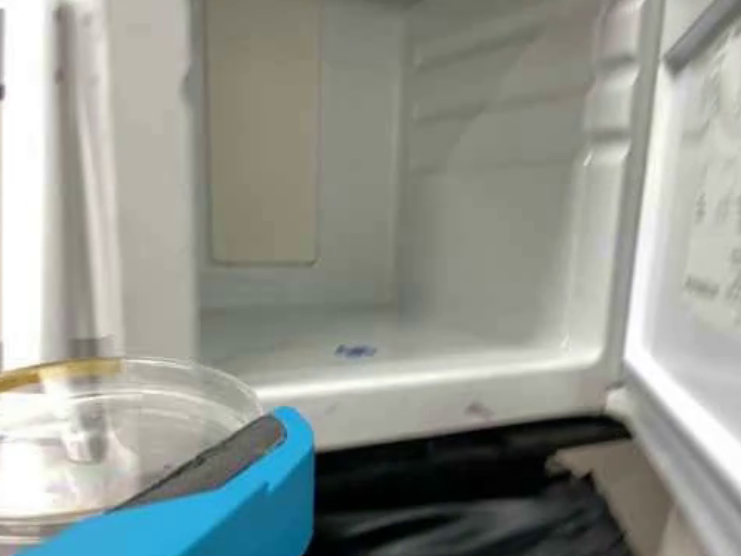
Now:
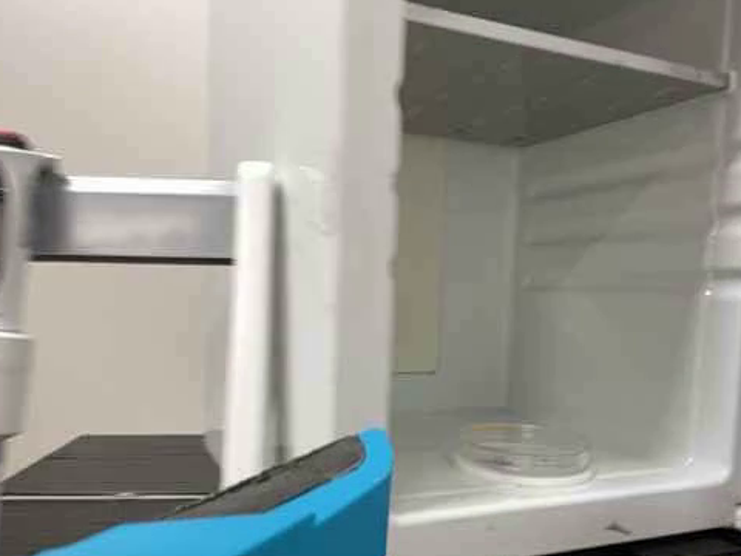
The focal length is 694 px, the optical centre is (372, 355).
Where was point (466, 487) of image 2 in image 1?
[308, 367]
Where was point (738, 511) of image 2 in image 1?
[609, 395]
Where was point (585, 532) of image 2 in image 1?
[442, 413]
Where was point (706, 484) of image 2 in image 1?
[574, 364]
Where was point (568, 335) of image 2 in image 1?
[452, 220]
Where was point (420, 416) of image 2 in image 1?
[297, 311]
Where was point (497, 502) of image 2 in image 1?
[341, 381]
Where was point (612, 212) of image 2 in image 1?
[495, 77]
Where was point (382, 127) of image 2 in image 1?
out of view
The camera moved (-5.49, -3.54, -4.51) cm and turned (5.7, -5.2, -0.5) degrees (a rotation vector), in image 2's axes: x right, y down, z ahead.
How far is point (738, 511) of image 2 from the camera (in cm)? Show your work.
Match in image 1: (609, 395)
Lens distortion: small
Without the rotation = (609, 395) rotated by (-5.7, 5.2, 0.5) degrees = (684, 470)
Parallax in x = 684 - 738 = -54 px
Pixels from centre = 684 - 372 = 312 px
Depth = (focal length · move right - pixels from centre · move ahead) / parallax = (694 · (-5.49) - 312 · (-4.51)) / (-54) = (-3810.06 - (-1407.12)) / (-54) = -2402.94 / (-54) = 44.5 cm
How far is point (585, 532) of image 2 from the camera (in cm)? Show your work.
Match in image 1: (442, 413)
Lens distortion: small
Without the rotation = (442, 413) rotated by (-5.7, 5.2, 0.5) degrees = (507, 486)
Parallax in x = 507 - 585 = -78 px
Pixels from centre = 507 - 372 = 135 px
Depth = (focal length · move right - pixels from centre · move ahead) / parallax = (694 · (-5.49) - 135 · (-4.51)) / (-78) = (-3810.06 - (-608.85)) / (-78) = -3201.21 / (-78) = 41.0 cm
